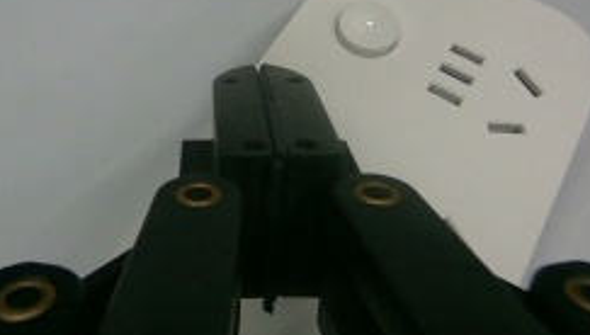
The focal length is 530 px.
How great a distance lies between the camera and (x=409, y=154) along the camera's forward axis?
11.4cm

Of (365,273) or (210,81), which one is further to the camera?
(210,81)

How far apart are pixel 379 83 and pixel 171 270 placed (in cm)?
7.4

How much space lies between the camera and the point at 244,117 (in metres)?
0.091

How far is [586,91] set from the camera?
126mm

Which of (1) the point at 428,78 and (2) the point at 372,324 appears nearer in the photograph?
(2) the point at 372,324

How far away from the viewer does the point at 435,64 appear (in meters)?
0.124

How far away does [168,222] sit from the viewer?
0.068 m

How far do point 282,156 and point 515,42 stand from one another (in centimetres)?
7.6

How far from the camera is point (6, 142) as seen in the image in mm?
135

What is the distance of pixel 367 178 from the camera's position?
0.268 feet

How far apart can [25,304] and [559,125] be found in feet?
0.363

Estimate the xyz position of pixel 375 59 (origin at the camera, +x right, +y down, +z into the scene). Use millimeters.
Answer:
(18, -25, 123)

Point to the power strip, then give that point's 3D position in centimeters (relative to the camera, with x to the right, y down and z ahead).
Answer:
(496, 149), at (4.1, -0.4, 11.7)

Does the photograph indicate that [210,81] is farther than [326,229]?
Yes

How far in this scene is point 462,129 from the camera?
118 millimetres

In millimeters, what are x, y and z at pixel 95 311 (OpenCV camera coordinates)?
(-24, 17, 62)
